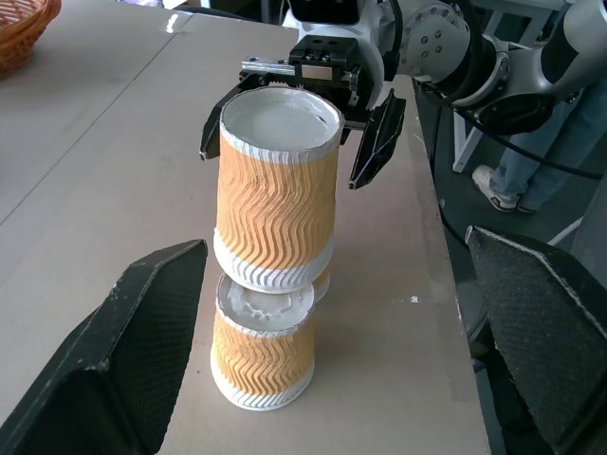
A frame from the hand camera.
Is it the case that the top cup at (277,181) lies farther from the camera than the spot at (446,440)? Answer yes or no.

no

Any idea how far the spot at (182,300) is from the top cup at (277,181)?

About 3.1 inches.

How far away does the spot at (208,409) sit from the point where this was shot?

Estimated at 9.1 inches.

Which is the more faraway one, the spot at (122,62) or the spot at (293,294)?

I think the spot at (122,62).

From where this photo was taken, how far away is the spot at (451,349)?

Approximately 10.9 inches.

Checking: how far is the spot at (182,300) from my camera right now?

I'd estimate 3.3 inches.

